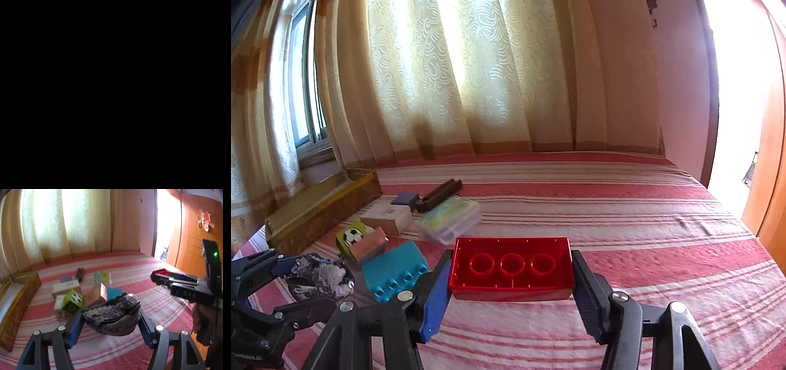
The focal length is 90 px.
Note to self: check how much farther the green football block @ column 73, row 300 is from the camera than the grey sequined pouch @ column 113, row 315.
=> 6.8 cm.
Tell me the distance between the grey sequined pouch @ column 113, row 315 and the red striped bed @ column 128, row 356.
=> 9.4 cm.
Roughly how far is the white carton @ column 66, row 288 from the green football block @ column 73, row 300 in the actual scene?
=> 8.4 cm.
